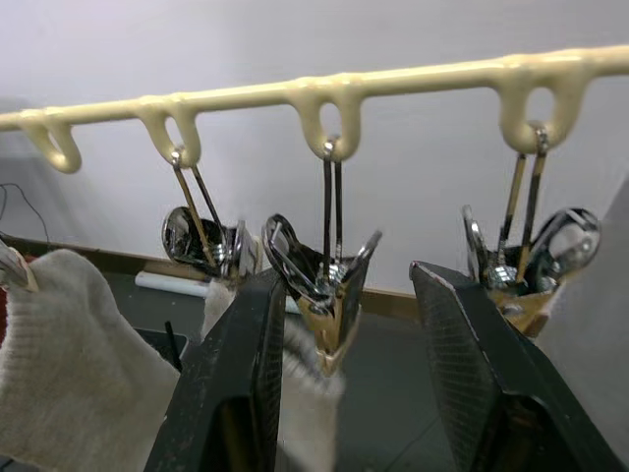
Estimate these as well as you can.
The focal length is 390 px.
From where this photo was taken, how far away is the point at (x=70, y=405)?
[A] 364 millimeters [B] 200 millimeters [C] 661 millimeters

B

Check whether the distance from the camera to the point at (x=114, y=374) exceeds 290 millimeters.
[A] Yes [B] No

B

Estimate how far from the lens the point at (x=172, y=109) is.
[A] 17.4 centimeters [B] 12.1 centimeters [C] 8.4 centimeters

B

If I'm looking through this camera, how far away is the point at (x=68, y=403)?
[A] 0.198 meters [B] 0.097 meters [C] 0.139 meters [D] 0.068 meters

A

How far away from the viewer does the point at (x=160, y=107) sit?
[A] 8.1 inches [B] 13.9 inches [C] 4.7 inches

C

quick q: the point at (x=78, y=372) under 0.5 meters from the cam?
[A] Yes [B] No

A

